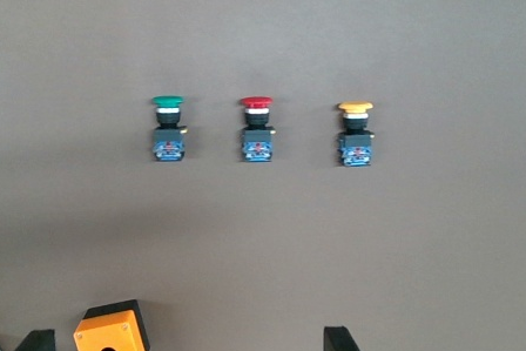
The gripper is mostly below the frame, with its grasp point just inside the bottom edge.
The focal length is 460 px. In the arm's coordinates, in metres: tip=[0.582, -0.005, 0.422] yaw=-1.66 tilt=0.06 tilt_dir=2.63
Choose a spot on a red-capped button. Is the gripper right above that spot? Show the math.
Red-capped button: pixel (249, 101)
Where the gripper would land: (216, 162)
Offset right in the image ≈ 0.041 m
Offset up in the image ≈ 0.076 m
Image right, in the arm's axes = (cos(yaw), sin(yaw)) = (cos(-1.66), sin(-1.66)) = (-0.089, -0.996)
Image up, in the arm's axes = (-sin(yaw), cos(yaw)) = (0.996, -0.089)
Move = offset right × image right + offset up × image up = 0.041 × (-0.089, -0.996) + 0.076 × (0.996, -0.089) = (0.072, -0.048) m
Goal = tip + move = (0.582, -0.005) + (0.072, -0.048) = (0.654, -0.053) m
Distance to move = √(0.072² + (-0.048)²) = 0.087 m
Lined up (within 0.02 m)? 0.087 ≥ 0.02, so no
